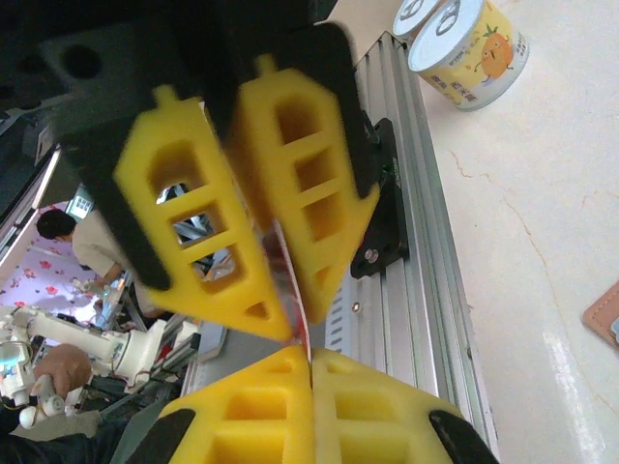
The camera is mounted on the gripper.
Tell me if pixel (570,358) is farther away than pixel (303,197).
=> yes
Distance of pixel (501,286) from the lens, in centimetres? Roughly is fine. Don't use digits.
=> twenty-four centimetres
Find which of pixel (532,225) and pixel (66,264) lies farther from the camera.
=> pixel (66,264)
Of pixel (523,203) and pixel (262,234), which has the smaller depth?
=> pixel (262,234)
